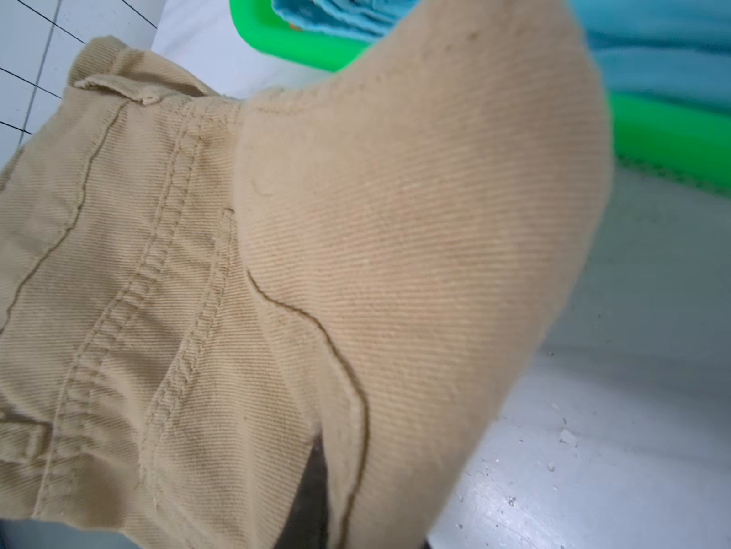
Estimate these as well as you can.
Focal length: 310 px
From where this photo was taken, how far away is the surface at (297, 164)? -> 0.088 metres
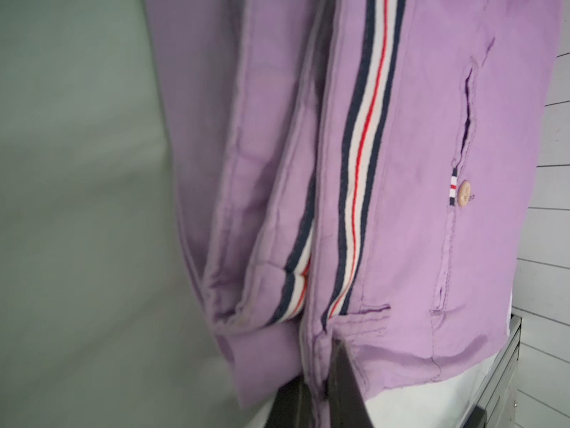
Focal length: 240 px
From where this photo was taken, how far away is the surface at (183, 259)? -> 0.063 metres
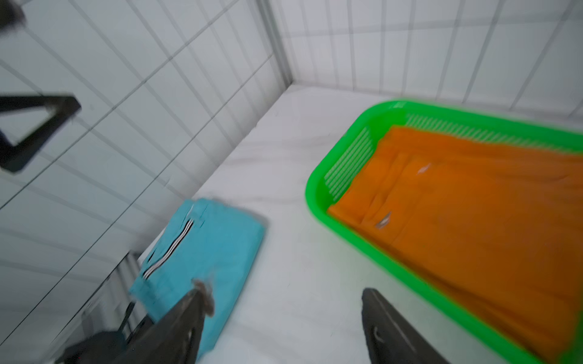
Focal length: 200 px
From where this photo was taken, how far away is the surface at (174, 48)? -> 0.448 metres
